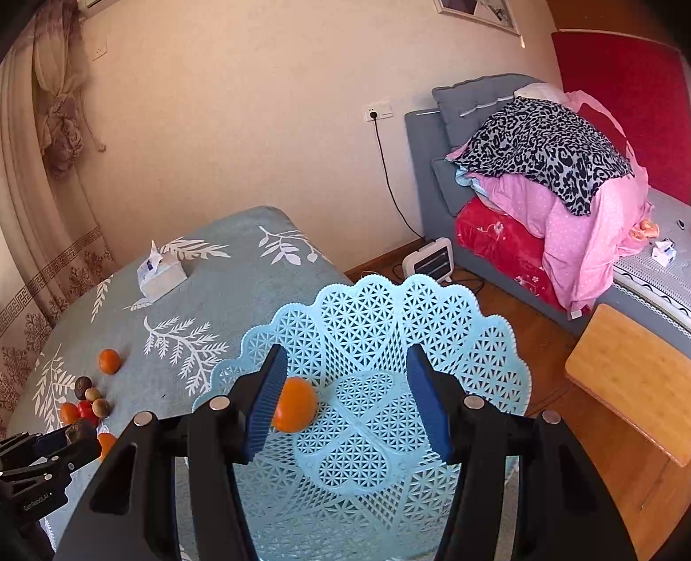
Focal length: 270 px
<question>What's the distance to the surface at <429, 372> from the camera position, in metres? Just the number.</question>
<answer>0.092</answer>
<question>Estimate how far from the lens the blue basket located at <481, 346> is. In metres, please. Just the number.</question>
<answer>0.155</answer>
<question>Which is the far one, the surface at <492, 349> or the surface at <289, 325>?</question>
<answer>surface at <289, 325></answer>
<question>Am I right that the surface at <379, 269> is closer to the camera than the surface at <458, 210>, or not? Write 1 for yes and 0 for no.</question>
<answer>0</answer>
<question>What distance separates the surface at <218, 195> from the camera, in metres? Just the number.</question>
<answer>1.138</answer>
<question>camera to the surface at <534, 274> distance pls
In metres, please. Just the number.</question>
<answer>0.968</answer>
